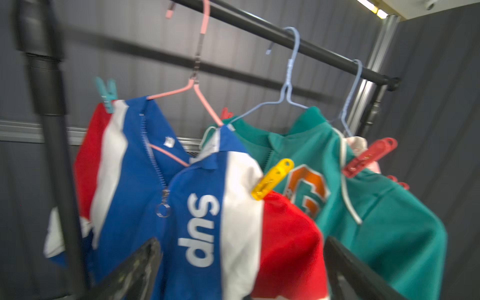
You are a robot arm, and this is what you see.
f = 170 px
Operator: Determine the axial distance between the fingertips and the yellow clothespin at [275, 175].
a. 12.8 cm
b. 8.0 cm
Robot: b. 8.0 cm
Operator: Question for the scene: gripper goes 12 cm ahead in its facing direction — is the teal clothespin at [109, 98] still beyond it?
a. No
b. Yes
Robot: b. Yes
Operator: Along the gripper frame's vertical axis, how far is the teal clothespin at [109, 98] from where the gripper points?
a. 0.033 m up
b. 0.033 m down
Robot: a. 0.033 m up
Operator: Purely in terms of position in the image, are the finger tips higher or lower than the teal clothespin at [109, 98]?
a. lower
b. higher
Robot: a. lower
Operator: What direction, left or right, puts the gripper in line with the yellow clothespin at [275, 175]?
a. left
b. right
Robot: b. right
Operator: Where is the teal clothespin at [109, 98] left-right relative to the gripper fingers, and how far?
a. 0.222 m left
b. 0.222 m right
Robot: a. 0.222 m left
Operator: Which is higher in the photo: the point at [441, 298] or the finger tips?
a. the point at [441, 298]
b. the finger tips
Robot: b. the finger tips
